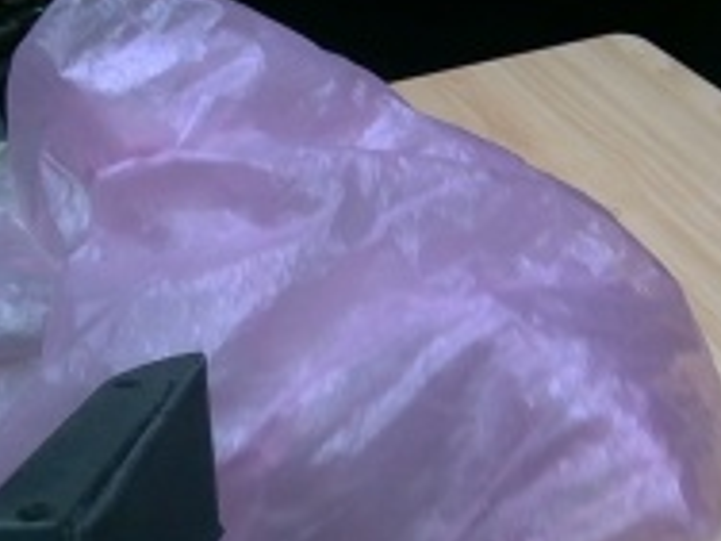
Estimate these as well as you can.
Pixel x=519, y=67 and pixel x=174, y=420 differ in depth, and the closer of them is pixel x=174, y=420.
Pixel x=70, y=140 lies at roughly 18.6 centimeters from the camera.
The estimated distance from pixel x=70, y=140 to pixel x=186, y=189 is 3.1 centimeters.
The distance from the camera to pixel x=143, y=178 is 17.6 centimeters.
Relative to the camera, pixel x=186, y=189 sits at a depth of 17.5 centimeters.
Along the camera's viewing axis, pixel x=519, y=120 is 64.6 centimeters out.
